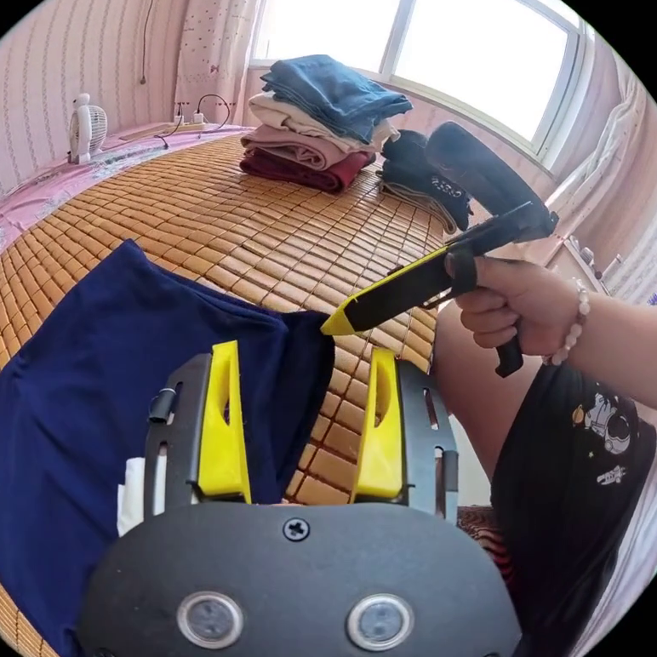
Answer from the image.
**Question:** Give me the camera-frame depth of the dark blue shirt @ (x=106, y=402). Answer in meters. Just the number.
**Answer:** 0.131

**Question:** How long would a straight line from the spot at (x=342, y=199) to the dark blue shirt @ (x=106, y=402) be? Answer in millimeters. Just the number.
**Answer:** 484

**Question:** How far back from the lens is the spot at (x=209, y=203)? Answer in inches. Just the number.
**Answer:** 13.4

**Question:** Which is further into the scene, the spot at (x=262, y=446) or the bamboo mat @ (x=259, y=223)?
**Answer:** bamboo mat @ (x=259, y=223)

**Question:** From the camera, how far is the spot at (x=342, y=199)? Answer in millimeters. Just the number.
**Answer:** 440

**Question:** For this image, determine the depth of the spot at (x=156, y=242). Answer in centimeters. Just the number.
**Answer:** 26.0

